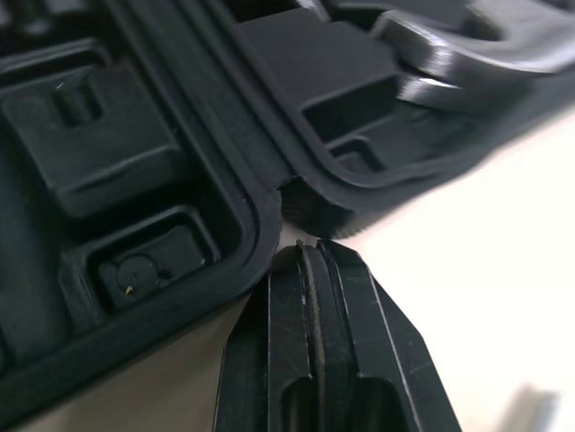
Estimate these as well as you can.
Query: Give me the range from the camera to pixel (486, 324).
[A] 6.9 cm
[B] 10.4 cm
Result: B
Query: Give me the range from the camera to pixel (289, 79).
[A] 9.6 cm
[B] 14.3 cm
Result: A
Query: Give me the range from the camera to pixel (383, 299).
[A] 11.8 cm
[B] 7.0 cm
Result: B
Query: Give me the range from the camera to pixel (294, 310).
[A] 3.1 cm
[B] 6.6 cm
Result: B
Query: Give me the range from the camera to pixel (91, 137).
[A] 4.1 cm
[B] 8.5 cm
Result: B
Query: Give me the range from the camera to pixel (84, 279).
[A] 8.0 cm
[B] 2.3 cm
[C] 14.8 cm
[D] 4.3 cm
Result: A
